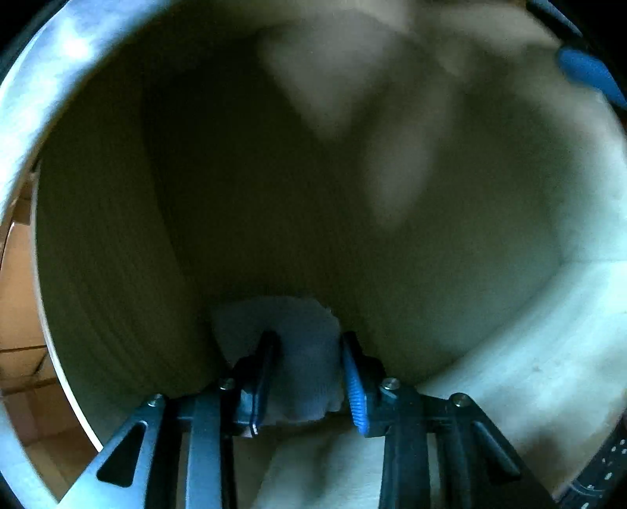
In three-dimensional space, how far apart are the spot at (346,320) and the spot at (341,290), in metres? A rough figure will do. about 0.02 m
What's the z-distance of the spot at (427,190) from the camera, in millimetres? about 140 mm
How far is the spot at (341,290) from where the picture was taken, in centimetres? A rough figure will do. about 15 cm
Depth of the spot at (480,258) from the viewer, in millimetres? about 137 mm
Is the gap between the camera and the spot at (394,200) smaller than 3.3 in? no
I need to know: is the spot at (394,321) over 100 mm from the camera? yes
